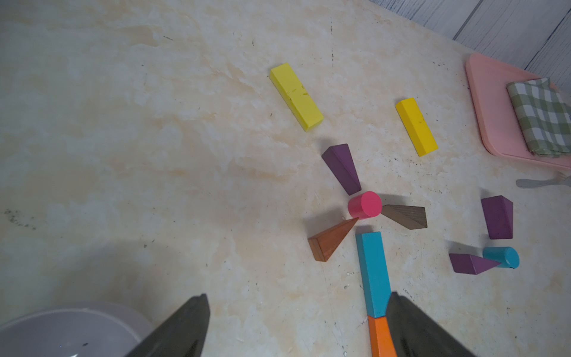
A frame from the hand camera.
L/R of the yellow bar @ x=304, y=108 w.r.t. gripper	right
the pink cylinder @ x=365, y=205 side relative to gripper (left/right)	right
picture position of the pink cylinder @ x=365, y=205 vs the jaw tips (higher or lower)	higher
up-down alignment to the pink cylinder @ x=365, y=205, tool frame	3.6 centimeters down
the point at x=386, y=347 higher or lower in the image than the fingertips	lower
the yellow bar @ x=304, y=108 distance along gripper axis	21.9 centimeters
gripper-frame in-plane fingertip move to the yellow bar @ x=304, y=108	1.6 centimeters right, then 5.8 centimeters up
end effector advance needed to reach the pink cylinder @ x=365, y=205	14.3 centimeters
